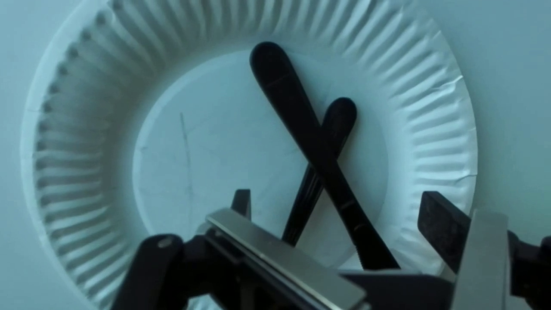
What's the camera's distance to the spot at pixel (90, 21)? 13.0 centimetres, roughly.
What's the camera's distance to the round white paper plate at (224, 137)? 16.4 centimetres, roughly.
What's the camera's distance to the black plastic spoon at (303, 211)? 16.9 centimetres, roughly.
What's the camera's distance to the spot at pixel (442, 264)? 17.8 centimetres, roughly.
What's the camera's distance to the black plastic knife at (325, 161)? 16.1 centimetres, roughly.
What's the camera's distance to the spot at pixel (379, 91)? 16.5 centimetres, roughly.
